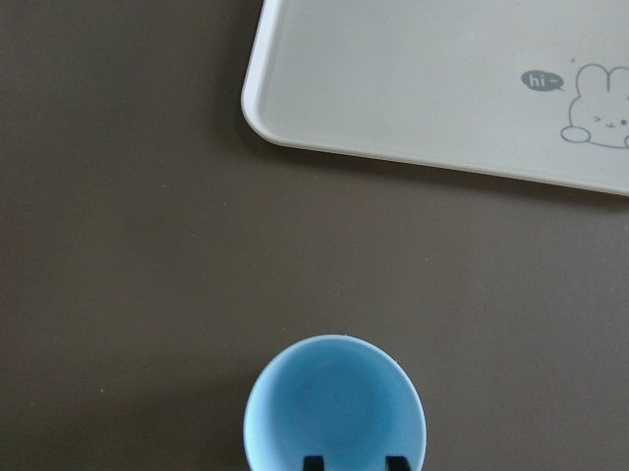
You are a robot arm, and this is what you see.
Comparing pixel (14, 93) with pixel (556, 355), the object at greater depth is pixel (14, 93).
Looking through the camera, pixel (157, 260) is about 30 cm away.
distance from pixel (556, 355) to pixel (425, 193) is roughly 13 cm
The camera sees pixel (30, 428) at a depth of 28 cm.
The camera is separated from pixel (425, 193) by 30 cm.
